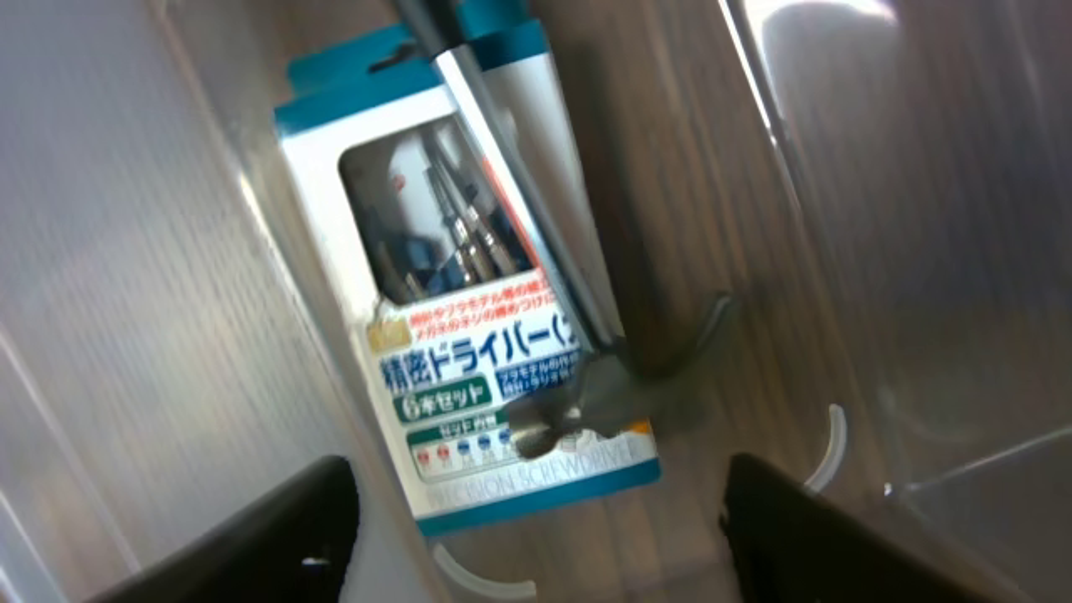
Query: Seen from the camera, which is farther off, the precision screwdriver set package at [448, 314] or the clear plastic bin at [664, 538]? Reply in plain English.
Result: The clear plastic bin is further away.
